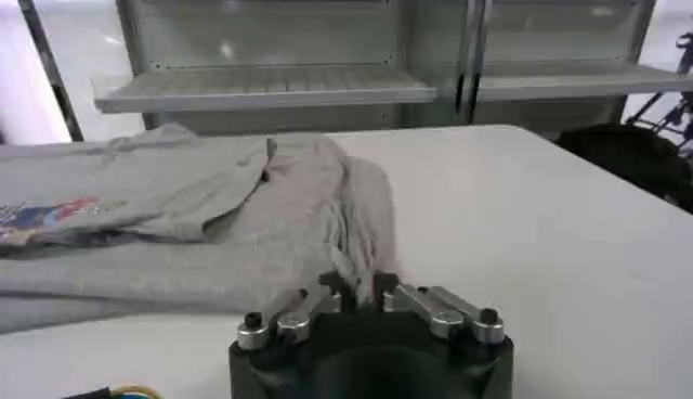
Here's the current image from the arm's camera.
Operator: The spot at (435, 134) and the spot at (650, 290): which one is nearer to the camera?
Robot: spot at (650, 290)
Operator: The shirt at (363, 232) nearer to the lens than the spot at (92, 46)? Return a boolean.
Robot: True
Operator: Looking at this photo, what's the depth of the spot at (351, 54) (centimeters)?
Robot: 129.6
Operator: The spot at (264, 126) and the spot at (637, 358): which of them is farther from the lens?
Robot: spot at (264, 126)
